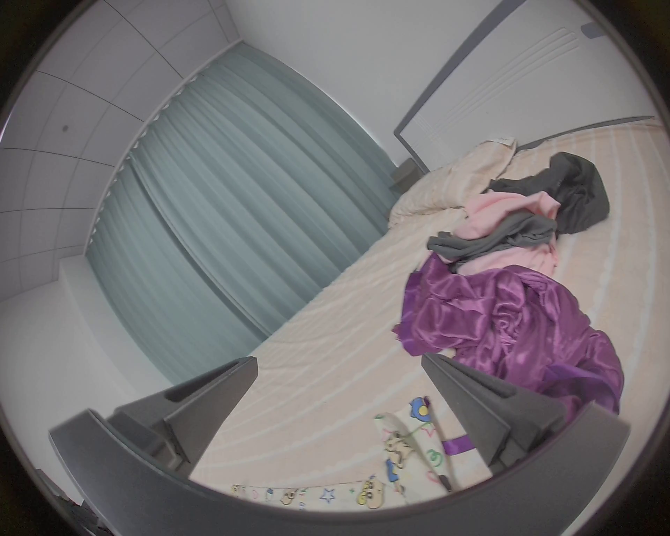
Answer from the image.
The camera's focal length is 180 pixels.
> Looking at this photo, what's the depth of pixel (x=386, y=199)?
142.7 cm
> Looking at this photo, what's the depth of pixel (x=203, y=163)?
116.5 cm
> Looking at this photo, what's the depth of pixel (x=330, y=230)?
132.6 cm
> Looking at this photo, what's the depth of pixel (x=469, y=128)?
55.0 cm
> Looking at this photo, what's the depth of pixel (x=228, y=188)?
122.0 cm
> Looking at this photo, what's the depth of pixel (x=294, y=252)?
133.4 cm
